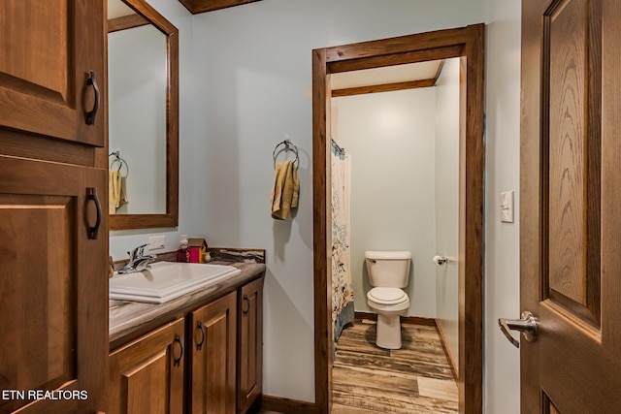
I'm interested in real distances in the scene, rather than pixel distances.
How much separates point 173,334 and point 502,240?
54.2 inches

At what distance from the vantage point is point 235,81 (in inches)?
79.0

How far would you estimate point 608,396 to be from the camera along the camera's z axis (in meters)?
0.49

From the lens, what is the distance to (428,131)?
3195 millimetres

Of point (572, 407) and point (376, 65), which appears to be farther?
point (376, 65)

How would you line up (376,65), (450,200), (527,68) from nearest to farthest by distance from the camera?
(527,68)
(376,65)
(450,200)

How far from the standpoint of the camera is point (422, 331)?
312 cm

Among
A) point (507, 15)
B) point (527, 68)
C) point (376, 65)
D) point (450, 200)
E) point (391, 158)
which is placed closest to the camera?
point (527, 68)

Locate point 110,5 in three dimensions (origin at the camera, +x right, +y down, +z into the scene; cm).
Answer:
(-99, -100, 155)

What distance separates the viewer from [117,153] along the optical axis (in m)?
1.63

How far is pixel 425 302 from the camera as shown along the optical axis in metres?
3.24

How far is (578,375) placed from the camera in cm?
57

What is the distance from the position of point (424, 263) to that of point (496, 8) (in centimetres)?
237

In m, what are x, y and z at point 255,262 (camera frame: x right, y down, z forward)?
(-0.34, 0.34, 1.95)

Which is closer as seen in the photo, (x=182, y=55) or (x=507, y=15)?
(x=507, y=15)

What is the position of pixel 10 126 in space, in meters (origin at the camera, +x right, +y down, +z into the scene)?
(-0.54, -0.14, 0.56)

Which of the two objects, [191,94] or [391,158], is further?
[391,158]

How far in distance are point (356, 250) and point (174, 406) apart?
2480 millimetres

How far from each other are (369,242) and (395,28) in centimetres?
215

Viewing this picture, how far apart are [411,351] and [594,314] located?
2398 millimetres

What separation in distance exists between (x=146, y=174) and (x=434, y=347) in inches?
104

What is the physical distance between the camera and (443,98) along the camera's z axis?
2.68m

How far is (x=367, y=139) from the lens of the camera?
11.0ft
